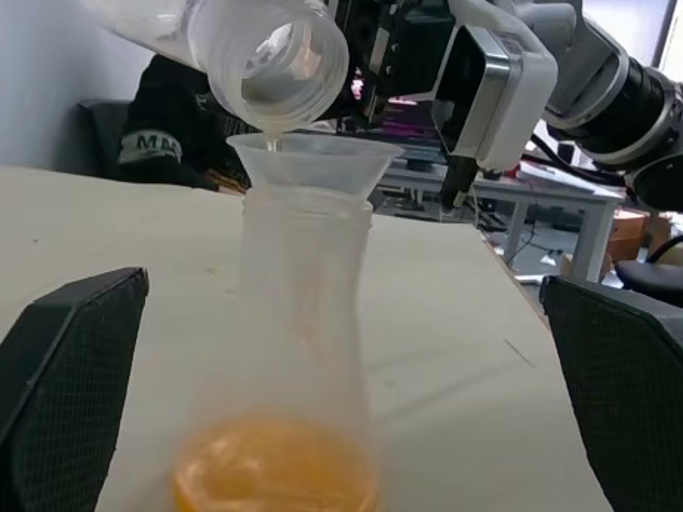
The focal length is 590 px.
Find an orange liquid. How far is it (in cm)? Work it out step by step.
Pixel: (273, 490)
Endpoints: (175, 482), (375, 499)
Span in pixels = √((375 − 175)² + (499 − 482)²) = 201 px
True span ≈ 8.0 cm
Distance from the camera = focal length × true span ÷ span in pixels = 590 × 8.0 ÷ 201 = 23.5 cm
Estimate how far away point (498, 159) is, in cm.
21.7
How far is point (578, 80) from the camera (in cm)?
31.8
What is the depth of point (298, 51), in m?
0.23
